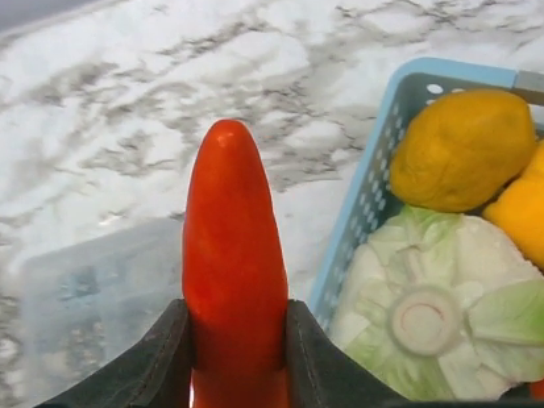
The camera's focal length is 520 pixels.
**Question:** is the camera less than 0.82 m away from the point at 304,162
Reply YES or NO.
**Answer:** YES

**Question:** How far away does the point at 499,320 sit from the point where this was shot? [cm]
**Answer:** 24.8 cm

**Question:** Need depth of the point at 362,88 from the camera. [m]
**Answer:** 0.406 m

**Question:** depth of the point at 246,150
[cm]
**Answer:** 12.2 cm

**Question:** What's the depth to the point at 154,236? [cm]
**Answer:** 36.1 cm

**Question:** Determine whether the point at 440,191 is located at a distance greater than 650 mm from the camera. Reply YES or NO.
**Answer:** NO

